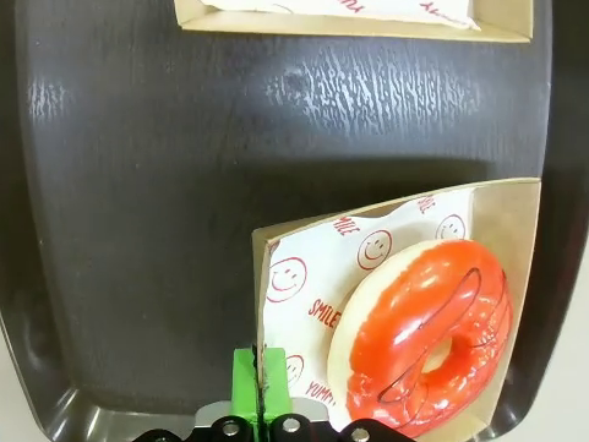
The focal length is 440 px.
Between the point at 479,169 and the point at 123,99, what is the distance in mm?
164

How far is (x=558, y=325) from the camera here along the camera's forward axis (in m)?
0.20

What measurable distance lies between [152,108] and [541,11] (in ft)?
0.62

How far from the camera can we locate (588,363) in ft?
0.83

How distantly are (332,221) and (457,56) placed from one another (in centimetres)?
9.8

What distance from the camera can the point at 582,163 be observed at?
181 mm

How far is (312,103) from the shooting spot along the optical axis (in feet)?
0.60

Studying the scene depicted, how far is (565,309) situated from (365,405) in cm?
12.4

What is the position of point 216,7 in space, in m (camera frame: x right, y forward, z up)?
(-0.029, 0.157, 0.083)

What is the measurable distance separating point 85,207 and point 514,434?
1.028 feet

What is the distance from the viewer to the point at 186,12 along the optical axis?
0.451 ft

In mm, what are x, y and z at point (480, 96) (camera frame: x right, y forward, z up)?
(86, 187, 57)

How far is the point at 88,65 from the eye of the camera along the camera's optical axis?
6.65 inches

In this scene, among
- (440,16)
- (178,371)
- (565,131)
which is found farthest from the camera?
(178,371)

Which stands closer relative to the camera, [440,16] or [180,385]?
[440,16]

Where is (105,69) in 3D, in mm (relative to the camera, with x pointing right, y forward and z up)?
(-79, 170, 66)

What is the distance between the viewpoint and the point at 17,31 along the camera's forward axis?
0.16 m

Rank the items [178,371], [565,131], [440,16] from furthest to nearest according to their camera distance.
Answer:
[178,371] → [565,131] → [440,16]

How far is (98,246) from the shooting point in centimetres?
19.6

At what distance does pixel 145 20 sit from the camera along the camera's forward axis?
165 millimetres

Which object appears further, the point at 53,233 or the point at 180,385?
the point at 180,385

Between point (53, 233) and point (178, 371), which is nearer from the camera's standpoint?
point (53, 233)

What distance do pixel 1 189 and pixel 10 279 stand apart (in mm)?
45
